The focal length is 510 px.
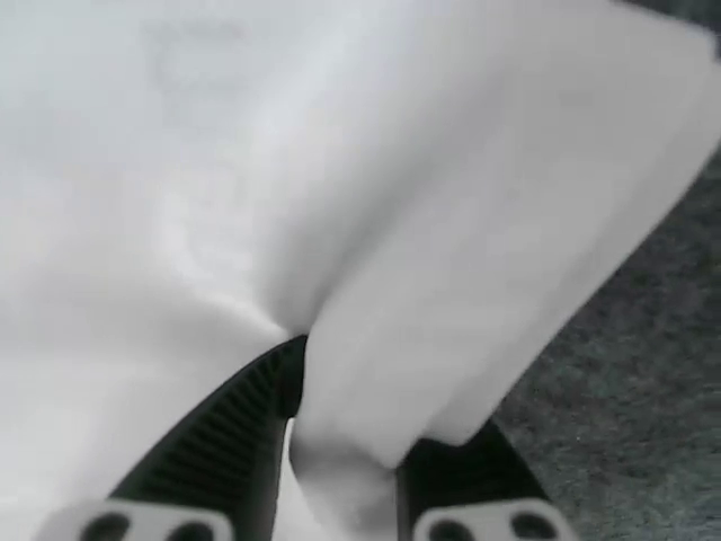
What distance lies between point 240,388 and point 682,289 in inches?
4.44

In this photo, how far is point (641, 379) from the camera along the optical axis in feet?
0.41

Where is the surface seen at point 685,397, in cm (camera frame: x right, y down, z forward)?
(7.8, 3.1, 12.7)

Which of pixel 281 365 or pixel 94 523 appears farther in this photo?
pixel 281 365

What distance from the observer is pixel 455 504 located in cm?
11.0

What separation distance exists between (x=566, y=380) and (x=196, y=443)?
91mm

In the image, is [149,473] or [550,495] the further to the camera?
[550,495]

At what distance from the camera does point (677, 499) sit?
0.15m

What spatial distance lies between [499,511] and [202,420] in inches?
2.93

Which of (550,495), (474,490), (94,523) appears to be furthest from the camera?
(550,495)

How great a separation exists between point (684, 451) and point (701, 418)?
1.3cm

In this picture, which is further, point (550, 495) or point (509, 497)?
point (550, 495)

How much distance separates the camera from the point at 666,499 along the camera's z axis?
14.8 centimetres

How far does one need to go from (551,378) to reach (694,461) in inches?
2.06

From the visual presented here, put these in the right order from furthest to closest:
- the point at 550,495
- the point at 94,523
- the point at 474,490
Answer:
the point at 550,495
the point at 474,490
the point at 94,523

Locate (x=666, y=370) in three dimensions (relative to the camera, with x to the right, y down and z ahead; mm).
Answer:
(71, 24, 123)

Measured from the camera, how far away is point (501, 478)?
0.12m

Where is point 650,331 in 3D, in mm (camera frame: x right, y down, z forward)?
(64, 14, 117)

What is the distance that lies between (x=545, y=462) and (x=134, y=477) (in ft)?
0.34

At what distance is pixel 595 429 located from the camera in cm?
13.4

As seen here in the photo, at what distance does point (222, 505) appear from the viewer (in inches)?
4.31

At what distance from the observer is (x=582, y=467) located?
5.58 inches

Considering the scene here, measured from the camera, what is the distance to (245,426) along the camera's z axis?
5.15 inches
